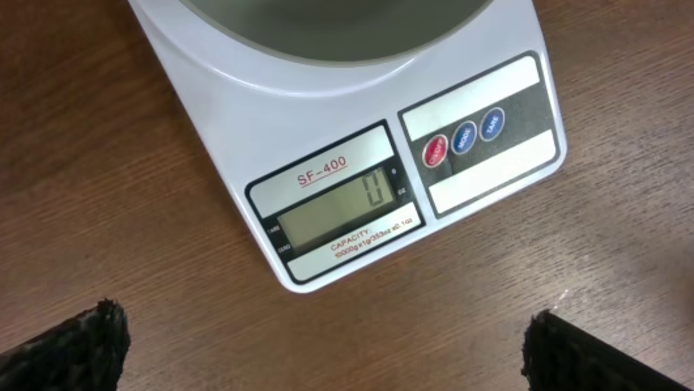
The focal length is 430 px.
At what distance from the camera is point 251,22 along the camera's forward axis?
5.38 inches

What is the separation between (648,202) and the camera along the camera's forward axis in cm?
24.1

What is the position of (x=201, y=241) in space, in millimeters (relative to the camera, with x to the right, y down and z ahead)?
(-71, 22, 205)

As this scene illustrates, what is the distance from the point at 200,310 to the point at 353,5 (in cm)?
16.0

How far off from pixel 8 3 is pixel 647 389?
0.24 metres

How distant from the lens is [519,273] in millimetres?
237

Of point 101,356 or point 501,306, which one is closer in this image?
point 101,356

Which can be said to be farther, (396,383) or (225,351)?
(396,383)

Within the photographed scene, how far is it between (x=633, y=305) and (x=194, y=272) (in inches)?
9.83

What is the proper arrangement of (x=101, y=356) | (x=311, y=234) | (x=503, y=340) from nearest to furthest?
(x=101, y=356), (x=311, y=234), (x=503, y=340)

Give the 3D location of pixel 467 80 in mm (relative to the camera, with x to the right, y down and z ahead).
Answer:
(52, -50, 185)

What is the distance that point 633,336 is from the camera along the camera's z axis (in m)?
0.26

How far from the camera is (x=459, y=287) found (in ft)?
0.77

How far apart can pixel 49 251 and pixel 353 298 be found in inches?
5.86

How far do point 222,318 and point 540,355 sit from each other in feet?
0.53

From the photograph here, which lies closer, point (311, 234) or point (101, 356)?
point (101, 356)

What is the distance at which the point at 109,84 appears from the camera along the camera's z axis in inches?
7.20

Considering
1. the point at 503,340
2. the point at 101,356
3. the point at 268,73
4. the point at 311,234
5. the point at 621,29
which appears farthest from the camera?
the point at 503,340

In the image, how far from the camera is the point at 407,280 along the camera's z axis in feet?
0.74

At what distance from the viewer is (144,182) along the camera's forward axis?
0.19m

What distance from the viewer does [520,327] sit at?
24.5 centimetres

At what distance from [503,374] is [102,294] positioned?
0.728 ft

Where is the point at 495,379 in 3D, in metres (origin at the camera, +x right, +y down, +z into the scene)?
(0.086, 0.107, 0.251)
